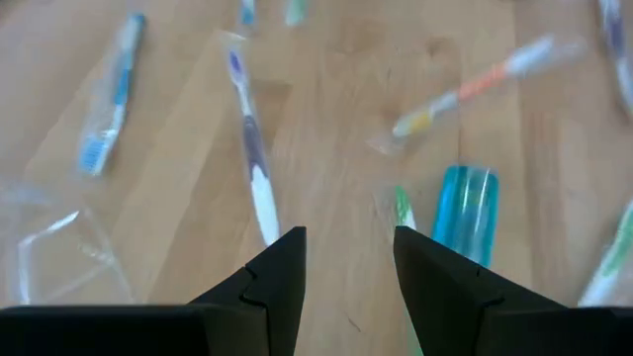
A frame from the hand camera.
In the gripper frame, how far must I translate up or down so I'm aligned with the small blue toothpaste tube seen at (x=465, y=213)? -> 0.032m down
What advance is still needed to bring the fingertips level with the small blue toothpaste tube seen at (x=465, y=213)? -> around 0.085m
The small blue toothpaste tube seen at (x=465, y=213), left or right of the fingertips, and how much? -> 0.081m right
